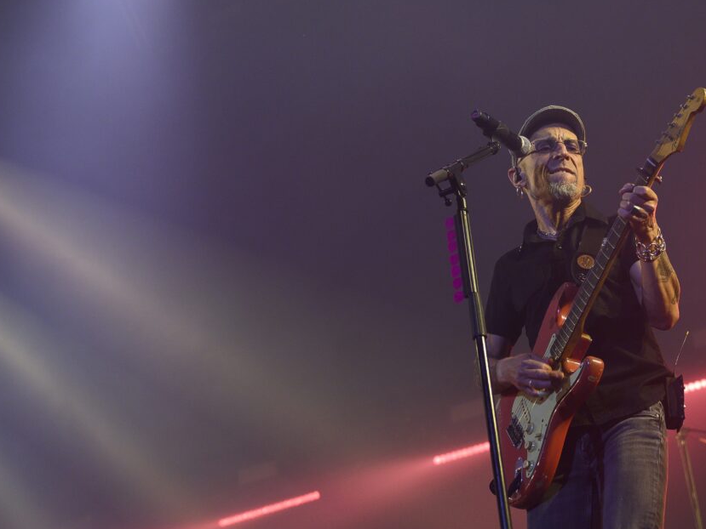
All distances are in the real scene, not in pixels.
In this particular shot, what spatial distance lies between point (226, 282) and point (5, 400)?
3.51 meters

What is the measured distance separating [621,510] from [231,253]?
5.61 meters

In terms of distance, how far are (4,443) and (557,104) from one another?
7746mm

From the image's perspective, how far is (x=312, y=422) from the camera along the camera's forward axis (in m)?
10.1

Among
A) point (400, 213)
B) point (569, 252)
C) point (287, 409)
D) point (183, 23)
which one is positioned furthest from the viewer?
point (287, 409)

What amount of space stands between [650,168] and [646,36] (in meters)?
3.34

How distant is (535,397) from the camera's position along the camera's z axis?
248 centimetres

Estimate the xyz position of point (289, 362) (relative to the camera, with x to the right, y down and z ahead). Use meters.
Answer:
(-0.70, 1.08, 9.16)

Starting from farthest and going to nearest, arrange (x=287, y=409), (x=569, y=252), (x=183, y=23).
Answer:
(x=287, y=409) > (x=183, y=23) > (x=569, y=252)

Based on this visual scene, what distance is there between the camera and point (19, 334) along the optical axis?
8.42 m

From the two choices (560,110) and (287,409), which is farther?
(287,409)

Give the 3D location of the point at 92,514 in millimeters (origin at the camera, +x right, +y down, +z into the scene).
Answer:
(-3517, 3385, 11239)

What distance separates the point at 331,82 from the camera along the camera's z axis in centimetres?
560

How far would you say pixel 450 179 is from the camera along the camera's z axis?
8.04ft

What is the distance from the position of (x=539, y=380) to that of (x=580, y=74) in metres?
3.75

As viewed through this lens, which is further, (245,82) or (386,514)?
(386,514)

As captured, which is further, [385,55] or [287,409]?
[287,409]

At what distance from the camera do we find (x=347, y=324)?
28.1 feet

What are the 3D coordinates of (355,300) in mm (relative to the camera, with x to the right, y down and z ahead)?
(25, 357, 8233)

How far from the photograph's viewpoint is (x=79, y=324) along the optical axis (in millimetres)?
8316

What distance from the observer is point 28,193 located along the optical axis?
21.5ft

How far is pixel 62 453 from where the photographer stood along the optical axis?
10.2 m

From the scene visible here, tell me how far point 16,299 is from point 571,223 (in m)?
6.48
